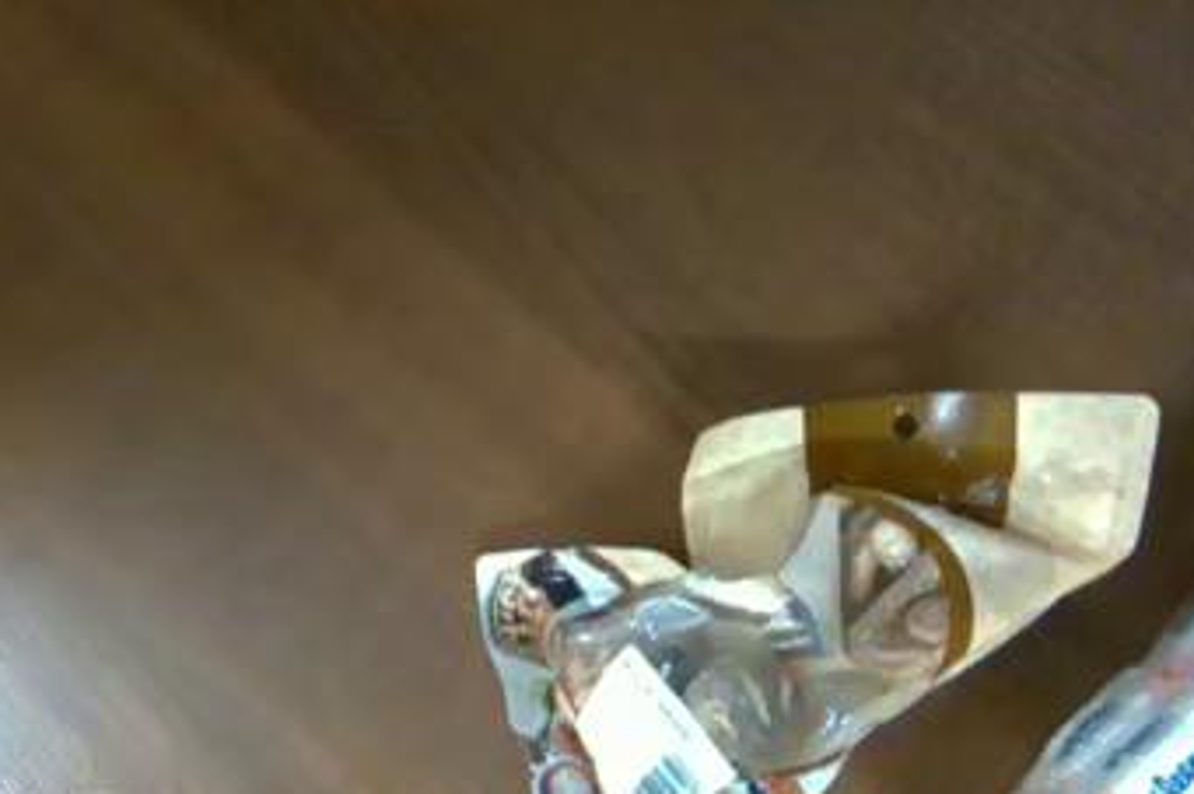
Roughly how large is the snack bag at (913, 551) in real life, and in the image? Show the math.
Physical span ≈ 20.5 cm
Endpoints: (530, 767), (1152, 417)
Span in pixels = sqrt((1152 - 530)^2 + (767 - 417)^2) = 714 px
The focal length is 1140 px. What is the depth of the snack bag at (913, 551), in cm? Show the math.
Distance from the camera = focal length * physical span / span in pixels = 1140 * 20.5 / 714 = 32.7 cm
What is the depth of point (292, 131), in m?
0.459
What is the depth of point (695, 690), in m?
0.335
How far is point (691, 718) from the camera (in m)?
0.330
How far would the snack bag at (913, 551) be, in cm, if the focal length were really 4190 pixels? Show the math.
Distance from the camera = focal length * physical span / span in pixels = 4190 * 20.5 / 714 = 120.3 cm
